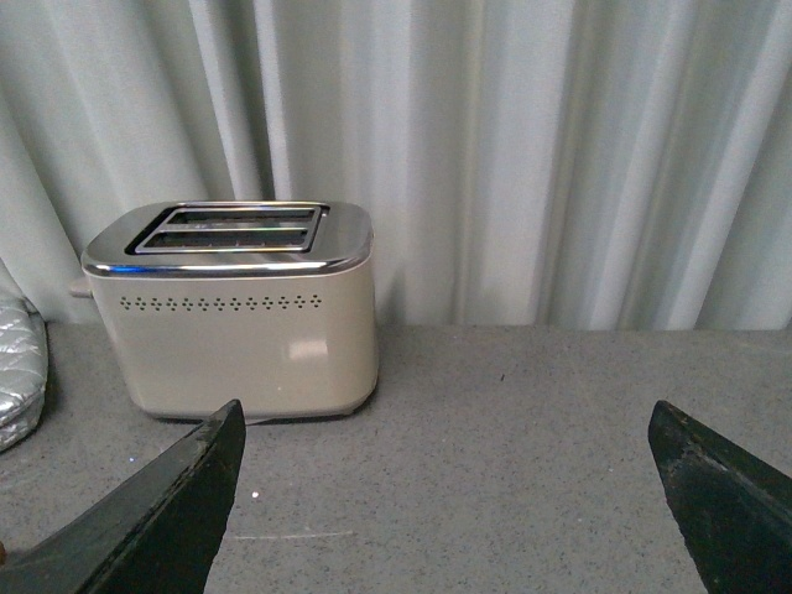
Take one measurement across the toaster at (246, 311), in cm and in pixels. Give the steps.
Real span ≈ 23.6 cm
Opposite edges: (100, 311), (374, 311)
Apparent span = 374 - 100 = 274 px
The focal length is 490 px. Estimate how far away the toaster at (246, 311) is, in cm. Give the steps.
Depth = focal length × real span / apparent span = 490 × 23.6 / 274 = 42.2 cm
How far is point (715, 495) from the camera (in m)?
0.081
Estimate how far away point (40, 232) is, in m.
0.581
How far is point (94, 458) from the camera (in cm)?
45.4
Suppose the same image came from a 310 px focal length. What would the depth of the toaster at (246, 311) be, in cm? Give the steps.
Depth = focal length × real span / apparent span = 310 × 23.6 / 274 = 26.7 cm
